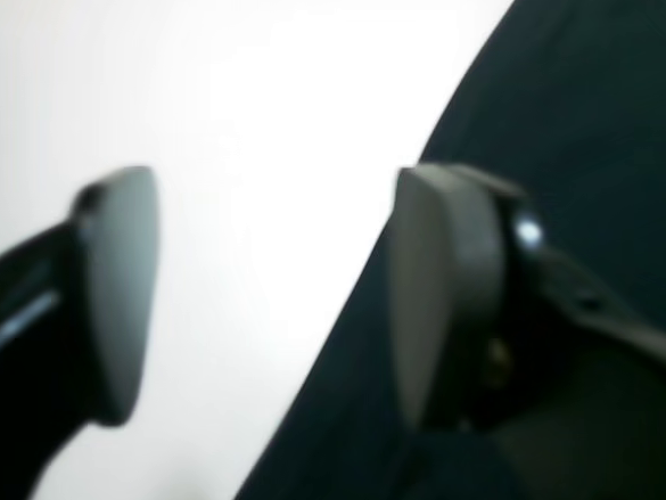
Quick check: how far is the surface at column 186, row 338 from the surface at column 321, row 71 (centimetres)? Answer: approx. 13.7 centimeters
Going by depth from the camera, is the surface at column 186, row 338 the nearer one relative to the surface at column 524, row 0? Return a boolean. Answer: true
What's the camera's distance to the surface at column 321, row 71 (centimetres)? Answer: approx. 28.6 centimeters
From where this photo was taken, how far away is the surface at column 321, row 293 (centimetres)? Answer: approx. 24.6 centimeters
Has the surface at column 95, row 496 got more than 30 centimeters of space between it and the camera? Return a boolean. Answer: false
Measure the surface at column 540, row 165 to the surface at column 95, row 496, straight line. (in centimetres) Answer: approx. 22.1 centimeters
